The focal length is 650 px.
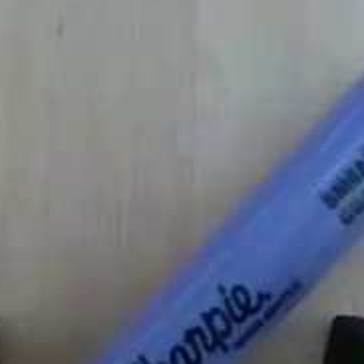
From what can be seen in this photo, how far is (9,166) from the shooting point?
0.338ft

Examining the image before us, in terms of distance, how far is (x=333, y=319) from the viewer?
10.5 cm

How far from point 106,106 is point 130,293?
0.031m

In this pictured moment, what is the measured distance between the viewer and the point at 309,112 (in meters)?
0.108

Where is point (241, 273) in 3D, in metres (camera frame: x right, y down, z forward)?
(0.008, 0.013, 0.091)

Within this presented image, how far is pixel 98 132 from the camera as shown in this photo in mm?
105

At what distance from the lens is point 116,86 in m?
0.106

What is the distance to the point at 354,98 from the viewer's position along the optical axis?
0.099m

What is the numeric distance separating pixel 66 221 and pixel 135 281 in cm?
1.5

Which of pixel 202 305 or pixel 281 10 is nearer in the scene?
pixel 202 305

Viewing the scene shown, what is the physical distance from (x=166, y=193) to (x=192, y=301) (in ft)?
0.069

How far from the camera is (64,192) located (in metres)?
0.103

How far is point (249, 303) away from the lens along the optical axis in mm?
91

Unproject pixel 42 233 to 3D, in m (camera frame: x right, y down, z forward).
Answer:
(-0.023, 0.008, 0.102)
